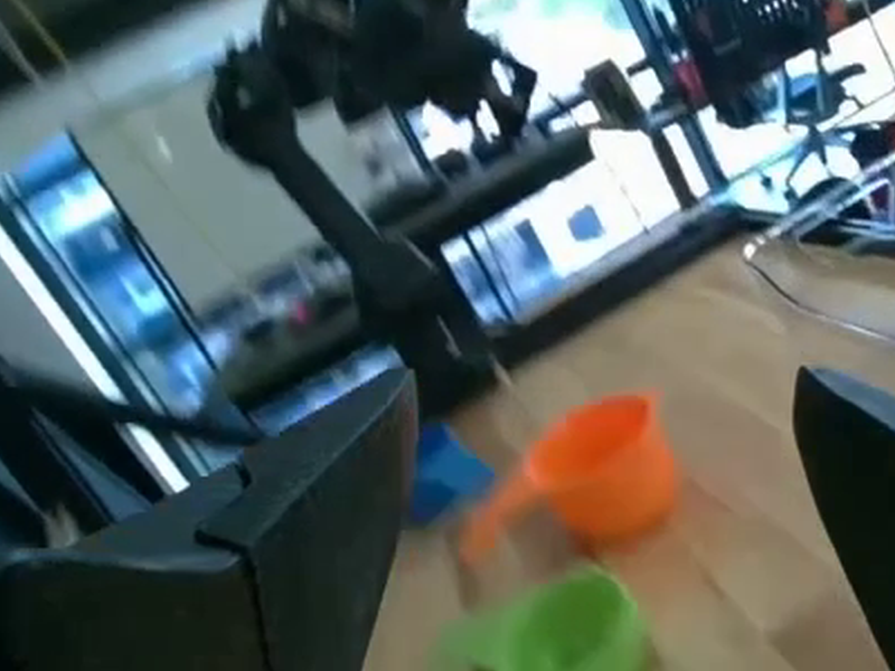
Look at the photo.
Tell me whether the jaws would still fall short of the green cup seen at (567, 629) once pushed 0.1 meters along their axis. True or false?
true

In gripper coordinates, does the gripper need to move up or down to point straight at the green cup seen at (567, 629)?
Move the gripper down.

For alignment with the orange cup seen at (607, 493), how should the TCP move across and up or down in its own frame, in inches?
You'd move 1.0 inches right and 8.2 inches down.

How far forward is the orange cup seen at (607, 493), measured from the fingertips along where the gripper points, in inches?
9.8 inches ahead.

